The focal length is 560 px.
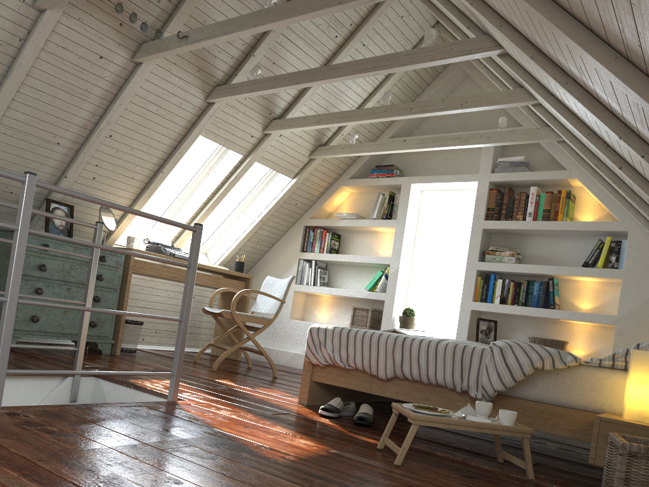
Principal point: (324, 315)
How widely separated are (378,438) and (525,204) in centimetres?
270

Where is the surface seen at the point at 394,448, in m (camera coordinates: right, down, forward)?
(0.25, 0.48, 2.02)

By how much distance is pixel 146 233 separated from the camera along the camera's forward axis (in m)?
4.99

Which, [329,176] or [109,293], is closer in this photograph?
[109,293]

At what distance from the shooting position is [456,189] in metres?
4.82

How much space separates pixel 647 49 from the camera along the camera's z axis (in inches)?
44.2

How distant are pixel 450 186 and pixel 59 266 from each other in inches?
123

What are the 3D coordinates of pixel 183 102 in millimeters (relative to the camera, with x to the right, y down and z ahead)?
(-968, -1466, 3827)

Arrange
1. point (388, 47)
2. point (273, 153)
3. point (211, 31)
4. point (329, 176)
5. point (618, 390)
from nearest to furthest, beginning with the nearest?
point (618, 390) < point (211, 31) < point (388, 47) < point (273, 153) < point (329, 176)

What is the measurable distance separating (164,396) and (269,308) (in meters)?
1.74

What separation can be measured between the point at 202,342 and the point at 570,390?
394 centimetres

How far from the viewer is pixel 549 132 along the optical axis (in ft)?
12.1

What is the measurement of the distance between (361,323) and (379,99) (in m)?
1.92

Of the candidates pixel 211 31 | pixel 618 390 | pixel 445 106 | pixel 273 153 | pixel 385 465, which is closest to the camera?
pixel 385 465

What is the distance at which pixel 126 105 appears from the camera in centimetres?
360

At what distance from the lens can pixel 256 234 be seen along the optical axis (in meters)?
5.42

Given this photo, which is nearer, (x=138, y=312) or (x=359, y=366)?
(x=359, y=366)

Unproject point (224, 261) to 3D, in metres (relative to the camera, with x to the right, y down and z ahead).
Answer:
(-0.99, -0.53, 5.47)

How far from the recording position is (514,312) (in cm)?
423

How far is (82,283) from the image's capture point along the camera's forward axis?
384cm

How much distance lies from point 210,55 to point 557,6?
277 cm

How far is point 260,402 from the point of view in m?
2.88

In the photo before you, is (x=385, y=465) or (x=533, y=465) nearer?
(x=385, y=465)
